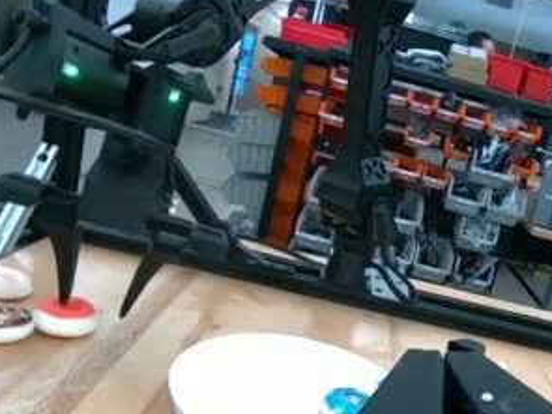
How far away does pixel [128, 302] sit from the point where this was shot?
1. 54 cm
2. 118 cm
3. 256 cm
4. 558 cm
1. 54 cm
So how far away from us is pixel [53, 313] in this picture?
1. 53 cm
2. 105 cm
1. 53 cm
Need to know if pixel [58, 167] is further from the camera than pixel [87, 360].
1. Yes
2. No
1. Yes
